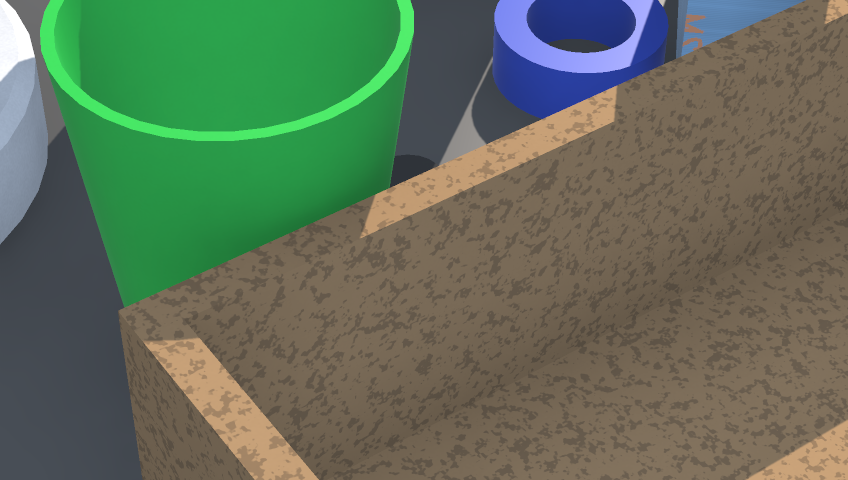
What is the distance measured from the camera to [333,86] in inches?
17.93

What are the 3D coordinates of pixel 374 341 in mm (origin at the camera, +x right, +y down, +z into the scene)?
(-11, 23, 422)

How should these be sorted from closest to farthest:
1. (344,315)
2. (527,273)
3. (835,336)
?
(344,315) → (527,273) → (835,336)

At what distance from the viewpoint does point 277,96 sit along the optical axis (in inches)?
18.31

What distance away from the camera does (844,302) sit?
1.599 feet

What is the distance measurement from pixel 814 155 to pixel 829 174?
0.042ft

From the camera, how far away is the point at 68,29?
41.9cm

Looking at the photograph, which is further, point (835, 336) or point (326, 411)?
point (835, 336)

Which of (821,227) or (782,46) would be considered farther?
(821,227)

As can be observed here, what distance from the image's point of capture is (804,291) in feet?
1.609

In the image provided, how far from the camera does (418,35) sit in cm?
57.5

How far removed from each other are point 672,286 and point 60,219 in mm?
166

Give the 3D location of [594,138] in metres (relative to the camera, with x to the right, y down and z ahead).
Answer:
(0.039, -0.023, 0.427)

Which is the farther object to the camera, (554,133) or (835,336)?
(835,336)

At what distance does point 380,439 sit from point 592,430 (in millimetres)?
52

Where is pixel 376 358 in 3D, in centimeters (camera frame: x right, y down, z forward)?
(-1.1, 2.7, 42.6)

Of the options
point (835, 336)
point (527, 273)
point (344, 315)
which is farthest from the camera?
point (835, 336)

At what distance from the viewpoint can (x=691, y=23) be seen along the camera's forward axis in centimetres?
51.9

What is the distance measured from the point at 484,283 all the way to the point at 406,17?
65 mm

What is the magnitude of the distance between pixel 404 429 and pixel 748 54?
0.121 metres

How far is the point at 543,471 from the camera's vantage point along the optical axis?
44.5 cm

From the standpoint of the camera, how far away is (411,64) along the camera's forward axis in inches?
22.21

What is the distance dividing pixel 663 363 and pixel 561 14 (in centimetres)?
13.9
